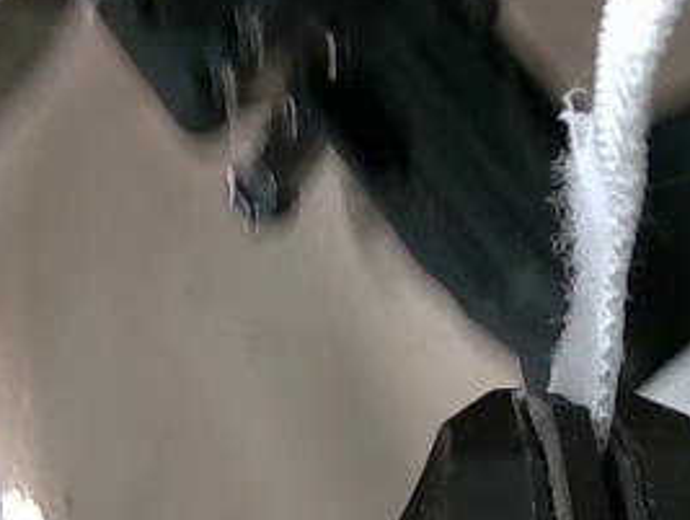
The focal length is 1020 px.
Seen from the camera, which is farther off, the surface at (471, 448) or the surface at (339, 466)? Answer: the surface at (339, 466)
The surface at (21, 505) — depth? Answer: 278 millimeters
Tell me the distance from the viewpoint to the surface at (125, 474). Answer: 259 millimeters
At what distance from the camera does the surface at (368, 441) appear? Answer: 212 millimeters
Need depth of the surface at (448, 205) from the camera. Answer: 137 millimeters
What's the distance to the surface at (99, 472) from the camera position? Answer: 265 millimeters
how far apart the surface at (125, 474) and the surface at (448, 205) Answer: 153 millimeters
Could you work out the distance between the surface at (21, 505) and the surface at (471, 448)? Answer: 232 millimeters
